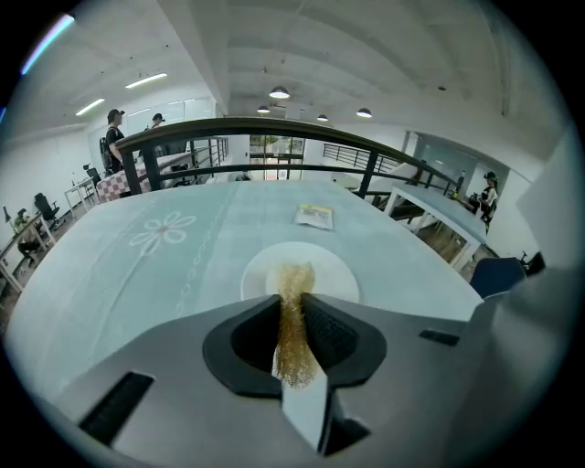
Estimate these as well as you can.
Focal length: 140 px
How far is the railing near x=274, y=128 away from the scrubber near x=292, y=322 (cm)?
71.5 cm
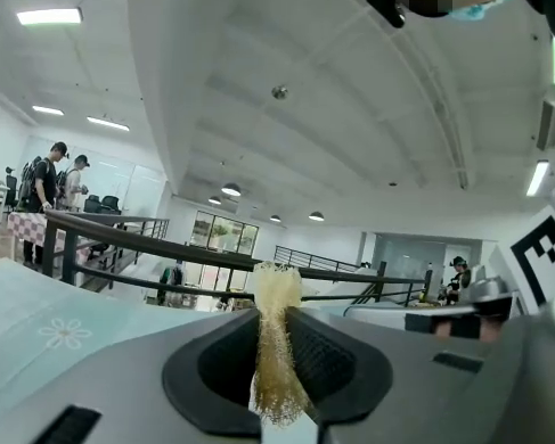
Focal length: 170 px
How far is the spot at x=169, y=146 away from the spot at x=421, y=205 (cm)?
593.5 cm
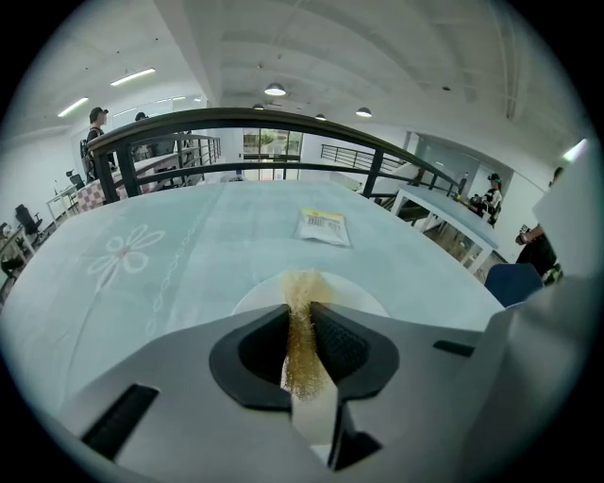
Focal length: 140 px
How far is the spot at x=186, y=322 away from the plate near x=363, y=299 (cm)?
17.5 cm
